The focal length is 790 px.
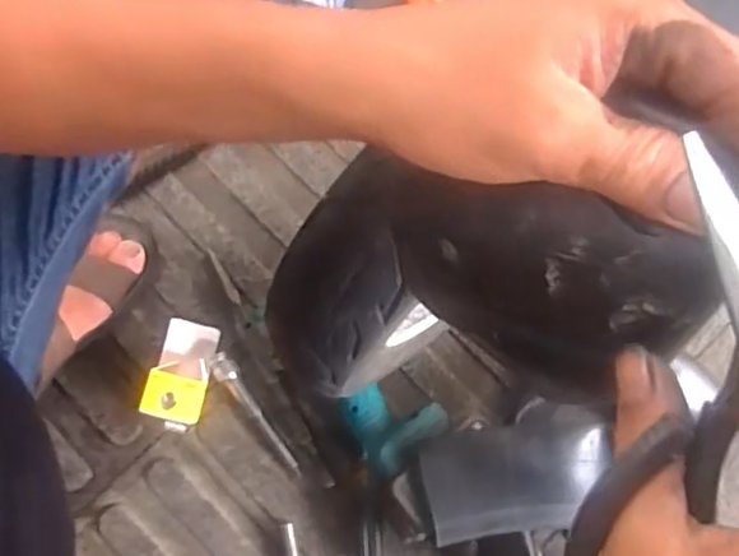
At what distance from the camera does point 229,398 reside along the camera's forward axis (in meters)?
0.740

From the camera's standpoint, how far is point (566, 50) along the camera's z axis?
0.220 meters

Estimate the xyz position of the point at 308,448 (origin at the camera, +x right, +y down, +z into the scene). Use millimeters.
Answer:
(-55, 154, 716)

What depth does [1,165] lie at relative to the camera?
1.404ft

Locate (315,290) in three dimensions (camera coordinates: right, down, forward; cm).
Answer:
(-3.1, 0.7, 44.6)

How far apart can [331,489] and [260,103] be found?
0.513 meters

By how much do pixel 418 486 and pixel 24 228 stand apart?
35.6cm

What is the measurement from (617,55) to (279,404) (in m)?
0.557

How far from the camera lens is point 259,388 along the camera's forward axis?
0.731 m

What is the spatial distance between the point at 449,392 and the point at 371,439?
0.105 meters

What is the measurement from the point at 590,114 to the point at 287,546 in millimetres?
578

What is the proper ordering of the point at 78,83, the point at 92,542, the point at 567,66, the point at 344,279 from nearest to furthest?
the point at 567,66
the point at 78,83
the point at 344,279
the point at 92,542

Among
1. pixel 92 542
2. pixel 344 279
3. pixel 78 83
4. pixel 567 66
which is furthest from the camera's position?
pixel 92 542

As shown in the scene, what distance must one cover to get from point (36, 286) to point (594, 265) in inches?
13.86

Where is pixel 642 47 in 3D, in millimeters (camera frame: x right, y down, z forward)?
(75, -63, 216)

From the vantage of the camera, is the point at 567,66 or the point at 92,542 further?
the point at 92,542

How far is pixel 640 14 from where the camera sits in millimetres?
213

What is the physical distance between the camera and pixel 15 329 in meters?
0.483

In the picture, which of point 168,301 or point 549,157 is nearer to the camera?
point 549,157

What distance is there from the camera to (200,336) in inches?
29.40

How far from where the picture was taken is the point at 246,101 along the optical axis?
0.902ft

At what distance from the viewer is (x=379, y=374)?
24.09 inches

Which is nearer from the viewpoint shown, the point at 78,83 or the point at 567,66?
the point at 567,66
